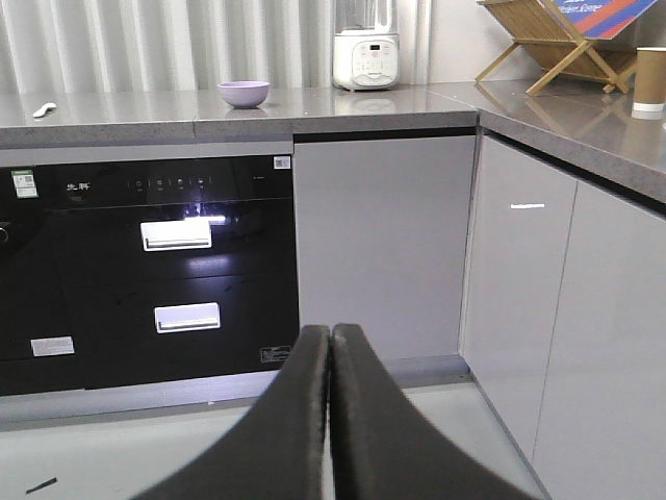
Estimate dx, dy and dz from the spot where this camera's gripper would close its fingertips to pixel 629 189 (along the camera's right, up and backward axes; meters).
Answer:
(0.444, 0.096, -0.662)

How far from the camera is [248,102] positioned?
1311mm

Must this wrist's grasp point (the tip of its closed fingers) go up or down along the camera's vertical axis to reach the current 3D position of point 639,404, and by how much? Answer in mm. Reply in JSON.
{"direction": "down", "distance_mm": 224}

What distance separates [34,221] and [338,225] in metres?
0.729

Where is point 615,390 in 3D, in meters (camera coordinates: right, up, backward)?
(0.448, -0.249, -0.826)

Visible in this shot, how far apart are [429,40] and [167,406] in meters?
1.443

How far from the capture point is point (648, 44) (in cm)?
151.4

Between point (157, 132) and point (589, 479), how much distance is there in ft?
3.637

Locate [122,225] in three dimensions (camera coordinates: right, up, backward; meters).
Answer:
(-0.514, 0.019, -1.268)

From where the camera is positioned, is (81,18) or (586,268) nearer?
(586,268)

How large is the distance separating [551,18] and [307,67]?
786 mm

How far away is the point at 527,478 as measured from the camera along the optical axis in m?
1.229

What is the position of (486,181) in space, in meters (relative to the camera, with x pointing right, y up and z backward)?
(0.374, 0.125, -1.261)

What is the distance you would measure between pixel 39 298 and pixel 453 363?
3.783 feet

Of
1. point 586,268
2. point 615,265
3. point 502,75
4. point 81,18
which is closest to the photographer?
point 615,265

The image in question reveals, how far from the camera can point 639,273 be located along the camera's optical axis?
2.471 ft

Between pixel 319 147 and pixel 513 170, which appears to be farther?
pixel 319 147

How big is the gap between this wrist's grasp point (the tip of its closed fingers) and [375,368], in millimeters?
29

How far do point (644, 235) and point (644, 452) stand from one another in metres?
0.322

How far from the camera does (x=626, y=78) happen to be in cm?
145.6

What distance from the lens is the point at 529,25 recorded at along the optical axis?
155.1 cm

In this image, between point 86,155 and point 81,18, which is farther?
point 81,18

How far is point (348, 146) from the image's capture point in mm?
1256

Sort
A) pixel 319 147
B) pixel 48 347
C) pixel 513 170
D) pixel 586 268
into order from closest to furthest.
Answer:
pixel 586 268, pixel 513 170, pixel 319 147, pixel 48 347

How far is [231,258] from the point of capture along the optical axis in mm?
1330

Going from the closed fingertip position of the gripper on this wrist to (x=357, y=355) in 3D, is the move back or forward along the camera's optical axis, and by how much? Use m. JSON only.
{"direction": "back", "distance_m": 0.020}

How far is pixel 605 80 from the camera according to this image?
146.2 cm
